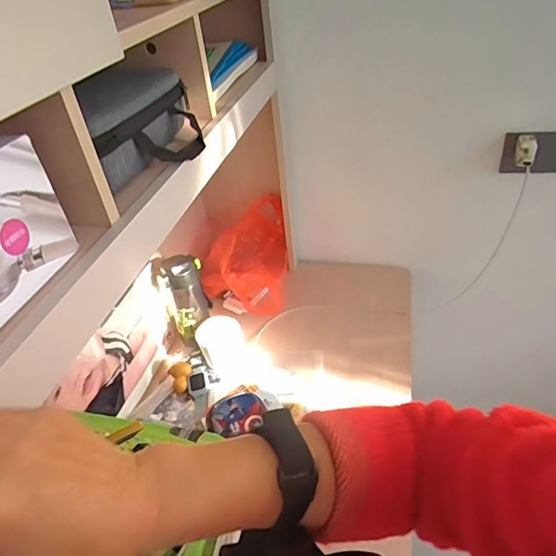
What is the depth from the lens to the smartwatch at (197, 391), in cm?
88.3
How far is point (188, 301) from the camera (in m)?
0.900
